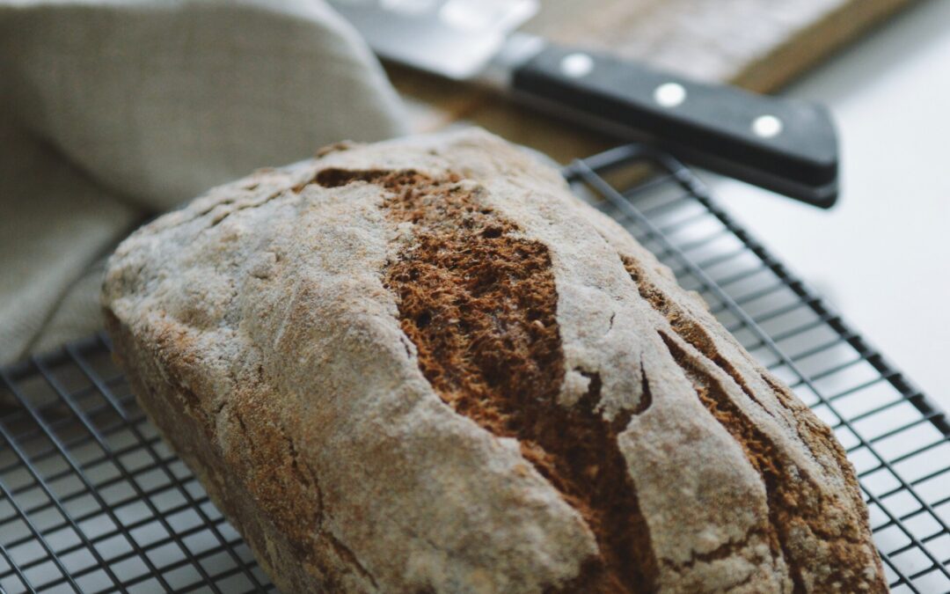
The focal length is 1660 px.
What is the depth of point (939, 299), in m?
0.528
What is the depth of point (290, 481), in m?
0.384
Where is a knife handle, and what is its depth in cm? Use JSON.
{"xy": [693, 121], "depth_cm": 54.3}
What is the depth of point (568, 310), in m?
0.385
